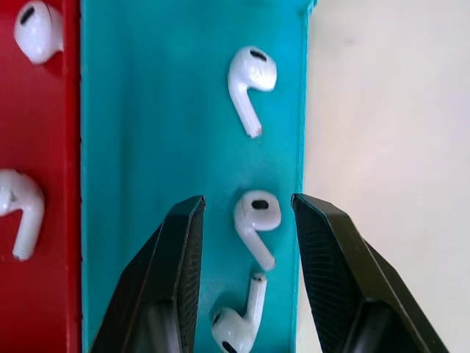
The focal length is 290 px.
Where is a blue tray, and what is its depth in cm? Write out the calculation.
Position in the image: (165, 140)
Opposite edges: (81, 176), (302, 176)
Span in the image = 302 - 81 = 221 px
Real span ≈ 8.7 cm
Distance = focal length × real span / span in the image = 290 × 8.7 / 221 = 11.4 cm
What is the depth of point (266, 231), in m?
0.12
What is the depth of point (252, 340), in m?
0.11
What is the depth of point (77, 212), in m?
0.09
